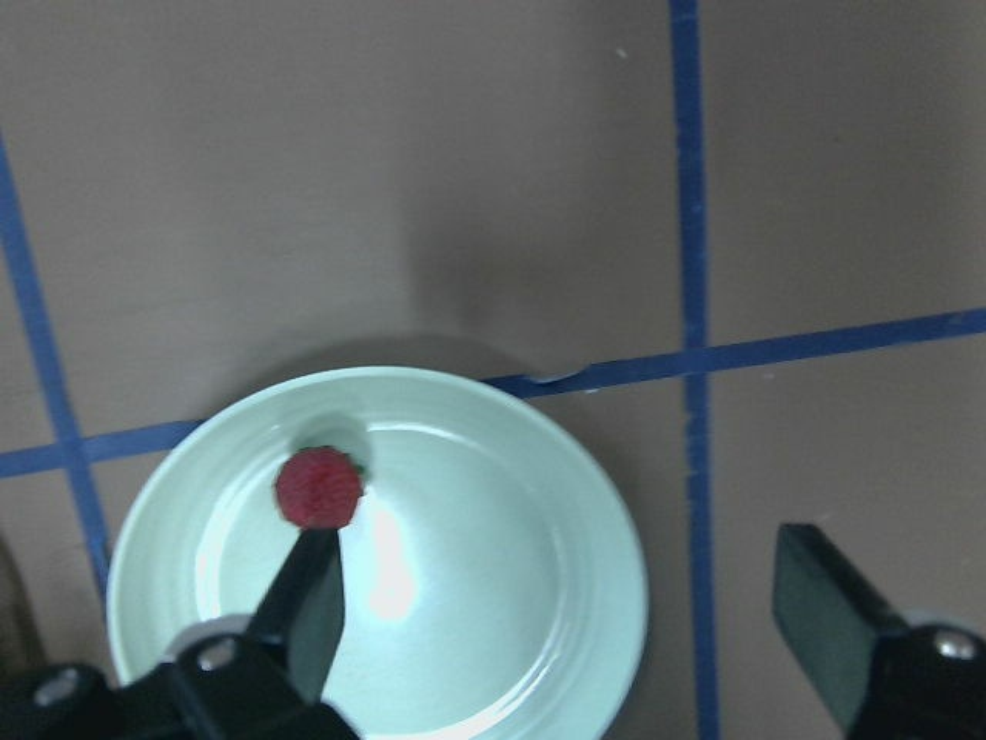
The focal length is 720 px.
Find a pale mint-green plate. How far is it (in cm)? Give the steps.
Pixel: (495, 563)
Endpoints: (141, 494), (646, 611)
Size in pixels = sqrt((646 - 141)**2 + (611 - 494)**2) = 518 px
Physical size ~ 18.8 cm
Distance = focal length * physical size / size in pixels = 720 * 18.8 / 518 = 26.1 cm
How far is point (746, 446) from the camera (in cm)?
28.1
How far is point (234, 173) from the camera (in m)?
0.247
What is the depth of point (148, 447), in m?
0.271
